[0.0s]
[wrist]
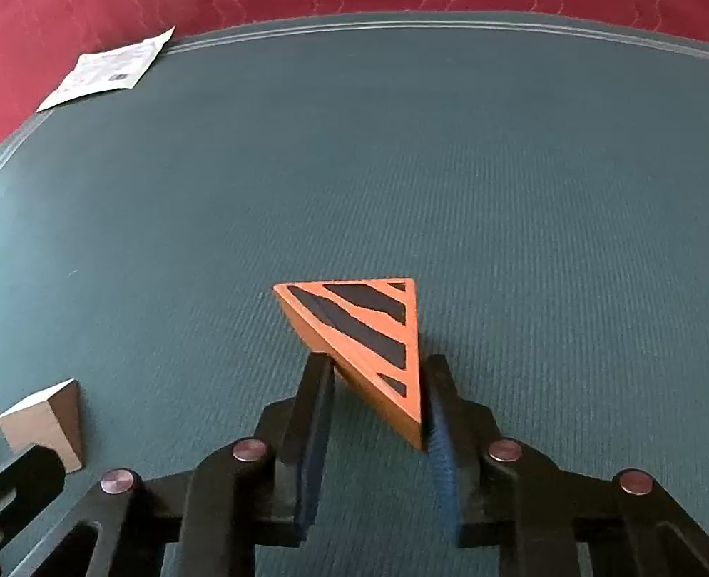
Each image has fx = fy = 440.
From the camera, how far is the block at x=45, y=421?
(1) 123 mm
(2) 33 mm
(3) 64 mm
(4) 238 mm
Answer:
1
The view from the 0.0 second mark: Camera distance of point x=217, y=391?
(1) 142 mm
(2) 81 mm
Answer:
1
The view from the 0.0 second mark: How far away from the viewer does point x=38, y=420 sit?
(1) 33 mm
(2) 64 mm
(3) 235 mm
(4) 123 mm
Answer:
4
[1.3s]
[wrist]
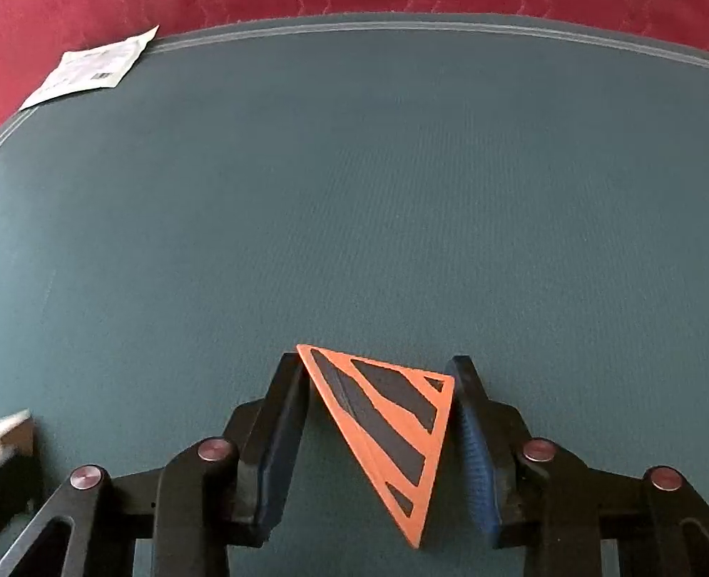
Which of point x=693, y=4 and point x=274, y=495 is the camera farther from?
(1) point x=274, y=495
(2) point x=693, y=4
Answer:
2
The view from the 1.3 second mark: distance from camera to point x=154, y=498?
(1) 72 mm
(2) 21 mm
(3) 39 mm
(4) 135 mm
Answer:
1
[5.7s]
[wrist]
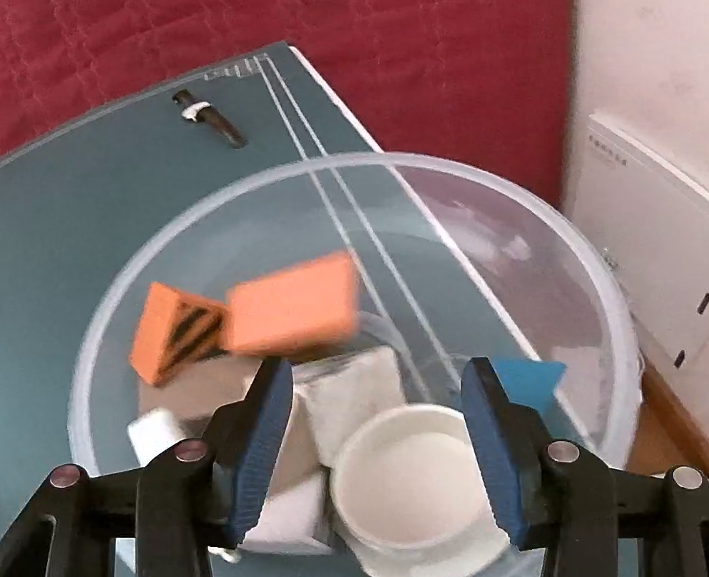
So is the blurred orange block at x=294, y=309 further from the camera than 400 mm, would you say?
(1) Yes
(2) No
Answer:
2
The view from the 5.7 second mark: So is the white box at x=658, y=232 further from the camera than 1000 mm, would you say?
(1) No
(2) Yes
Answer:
1
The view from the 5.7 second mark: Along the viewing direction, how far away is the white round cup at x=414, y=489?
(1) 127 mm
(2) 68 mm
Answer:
1
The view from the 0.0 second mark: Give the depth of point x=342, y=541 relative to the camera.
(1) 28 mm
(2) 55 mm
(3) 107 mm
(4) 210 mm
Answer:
3
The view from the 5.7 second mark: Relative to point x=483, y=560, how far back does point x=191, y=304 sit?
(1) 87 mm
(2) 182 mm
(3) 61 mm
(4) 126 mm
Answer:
3
